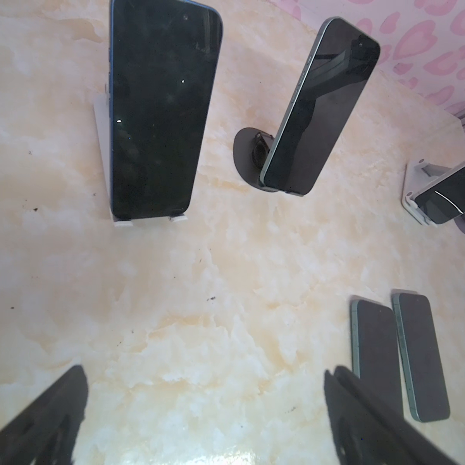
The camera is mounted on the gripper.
(1) In the wrist-mounted camera's picture, how far above or below the tool's aim does the white stand at column 100, row 102 appear?
Options: down 8.0 cm | up 8.0 cm
Solution: up 8.0 cm
(2) I'm aiming for the white stand at column 100, row 102: left or right from here?
Options: left | right
Solution: left
(3) How far do the fingertips need to slide left or right to match up with the dark grey phone stand at column 253, row 142?
Options: right 6.4 cm | left 6.4 cm
Solution: right 6.4 cm
